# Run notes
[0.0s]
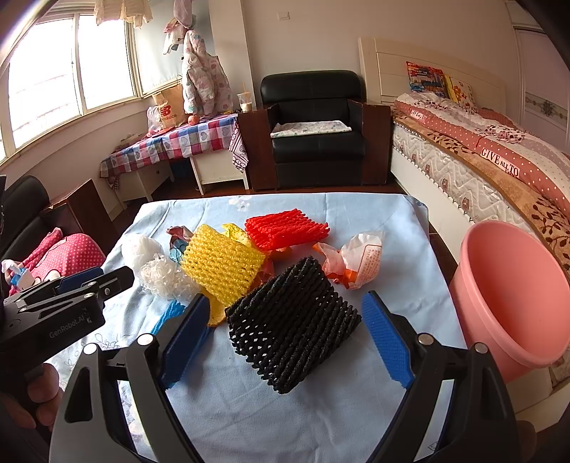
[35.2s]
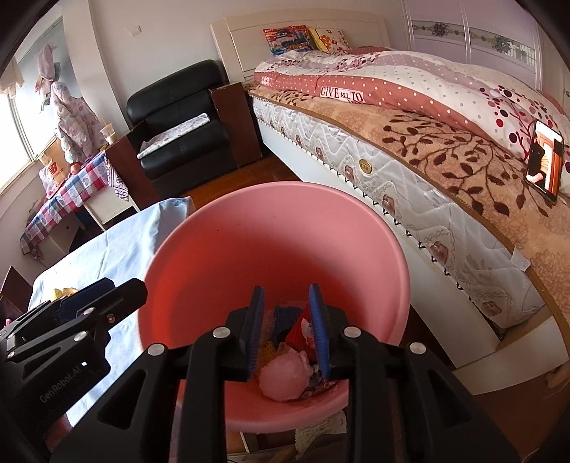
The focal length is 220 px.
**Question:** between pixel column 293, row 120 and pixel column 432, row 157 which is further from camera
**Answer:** pixel column 293, row 120

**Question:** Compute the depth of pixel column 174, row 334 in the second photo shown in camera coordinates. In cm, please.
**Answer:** 17.8 cm

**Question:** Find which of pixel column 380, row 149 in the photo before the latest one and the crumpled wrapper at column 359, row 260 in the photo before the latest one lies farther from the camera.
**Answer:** pixel column 380, row 149 in the photo before the latest one

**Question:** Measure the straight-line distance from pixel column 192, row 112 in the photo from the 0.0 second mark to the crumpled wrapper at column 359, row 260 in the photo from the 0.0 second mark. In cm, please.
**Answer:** 165.0 cm

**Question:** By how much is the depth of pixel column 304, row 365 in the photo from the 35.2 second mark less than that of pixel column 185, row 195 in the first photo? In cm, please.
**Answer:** 137.5 cm

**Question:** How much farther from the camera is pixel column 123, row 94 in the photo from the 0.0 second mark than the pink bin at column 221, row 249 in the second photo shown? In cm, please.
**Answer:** 120.1 cm

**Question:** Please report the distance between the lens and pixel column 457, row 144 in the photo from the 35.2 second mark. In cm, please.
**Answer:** 26.2 cm

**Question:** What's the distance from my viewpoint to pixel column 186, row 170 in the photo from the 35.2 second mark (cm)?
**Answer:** 119.9 cm

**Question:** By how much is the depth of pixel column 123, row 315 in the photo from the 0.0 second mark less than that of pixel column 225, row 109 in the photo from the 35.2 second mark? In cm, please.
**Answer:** 86.0 cm

